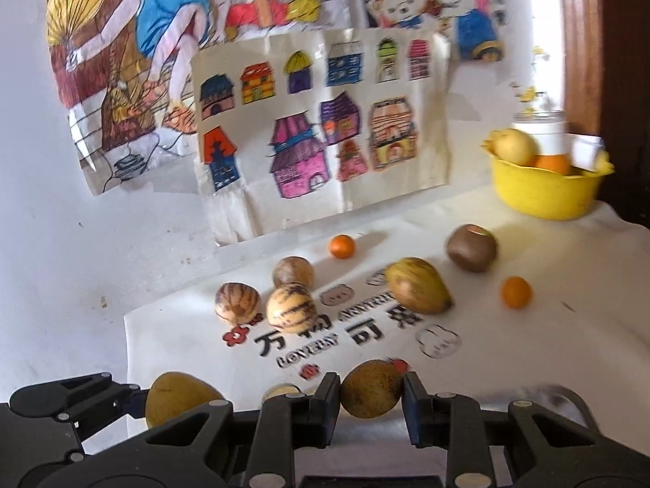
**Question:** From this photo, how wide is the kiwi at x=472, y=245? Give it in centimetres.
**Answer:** Probably around 5.9 cm.

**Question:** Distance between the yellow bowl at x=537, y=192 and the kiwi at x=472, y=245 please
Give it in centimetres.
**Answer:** Estimated: 15.4 cm.

